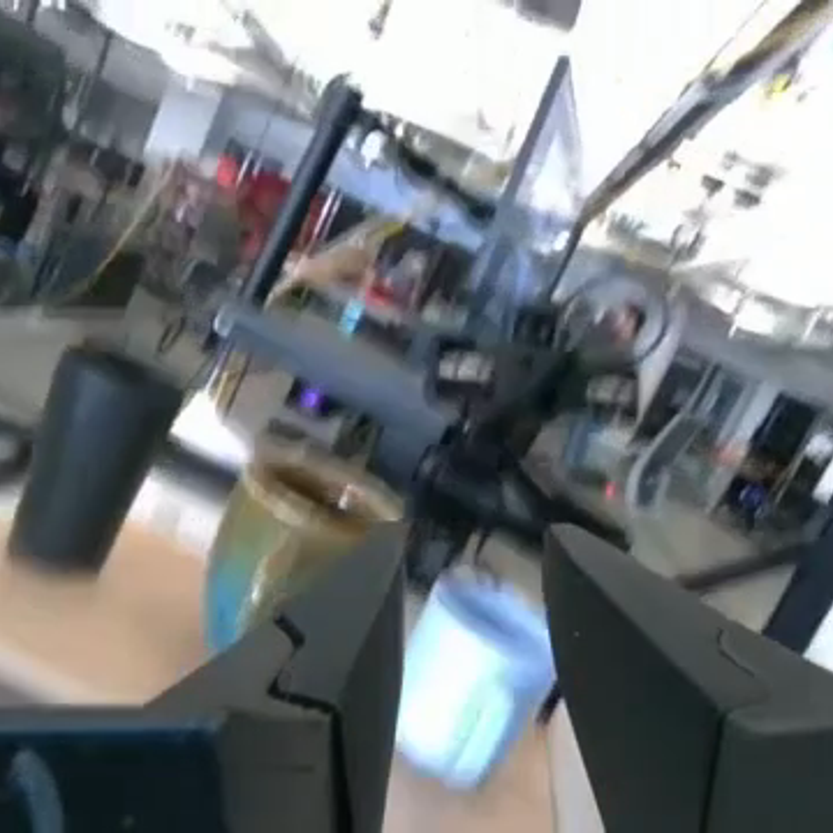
Prompt: To shrink the gap between the black cup and the blue mug seen at <468, 672>, which way in the picture should the black cup be slid, left or right?
Response: right

Prompt: If only the left half of the picture were kept, would the brown mug seen at <281, 544> be cropped out?
Response: no

Prompt: If the arm is centered on the brown mug seen at <281, 544> and needs to be centered on the blue mug seen at <468, 672>, does it move left or right in the camera view?
Response: right

Prompt: Would taping a card over the right half of the image leave the black cup mostly uncovered?
Response: yes

Prompt: If the robot must leave behind whichever item appears nearer the top of the photo, which of the blue mug seen at <468, 672> or the black cup does it take?
Response: the blue mug

